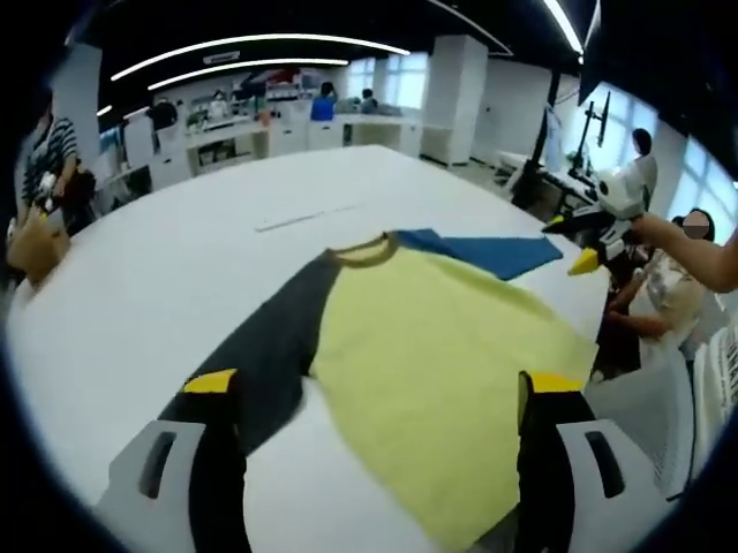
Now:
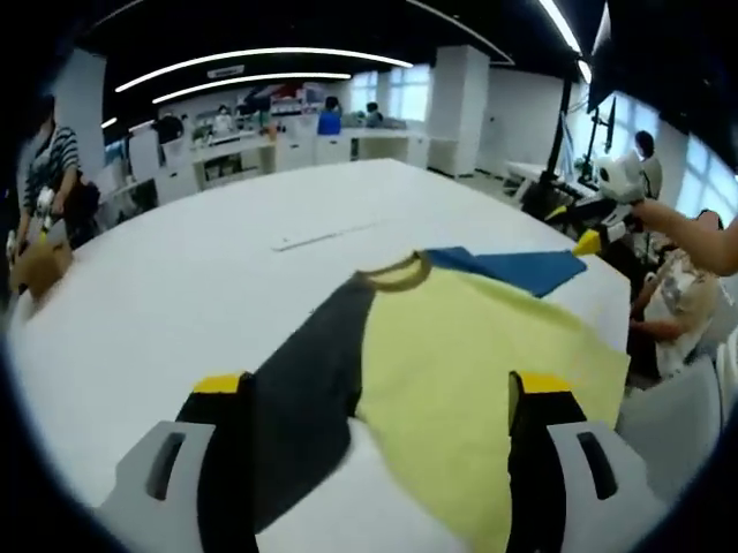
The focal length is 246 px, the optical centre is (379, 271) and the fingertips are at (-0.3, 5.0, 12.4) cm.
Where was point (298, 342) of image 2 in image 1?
[267, 310]
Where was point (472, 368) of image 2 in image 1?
[425, 340]
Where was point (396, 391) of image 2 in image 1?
[350, 355]
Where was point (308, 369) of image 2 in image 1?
[273, 333]
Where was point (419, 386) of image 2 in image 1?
[370, 352]
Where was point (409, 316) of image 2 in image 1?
[370, 290]
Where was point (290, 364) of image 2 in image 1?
[257, 329]
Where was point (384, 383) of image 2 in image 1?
[339, 348]
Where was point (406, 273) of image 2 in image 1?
[373, 251]
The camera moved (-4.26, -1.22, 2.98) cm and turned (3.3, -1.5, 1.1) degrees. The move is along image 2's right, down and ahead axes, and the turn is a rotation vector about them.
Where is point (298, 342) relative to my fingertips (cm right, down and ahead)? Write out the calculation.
In image 1: (267, 310)
Lens distortion: too large to triangulate
Depth by eye ≈ 26.7 cm
Right of the camera ≈ -9.4 cm
Down from the camera ≈ 8.3 cm
Offset = (right, down, depth) - fingertips = (-9.4, 8.3, 26.7) - (-0.3, 5.0, 12.4) = (-9.1, 3.3, 14.3) cm
Would the fingertips close on that exact spot? no
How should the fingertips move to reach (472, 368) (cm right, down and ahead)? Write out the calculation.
In image 1: (425, 340)
Lens distortion: too large to triangulate
Depth by eye ≈ 25.0 cm
Right of the camera ≈ 10.6 cm
Down from the camera ≈ 11.0 cm
Offset = (right, down, depth) - fingertips = (10.6, 11.0, 25.0) - (-0.3, 5.0, 12.4) = (10.9, 6.0, 12.6) cm
Would the fingertips close on that exact spot? no
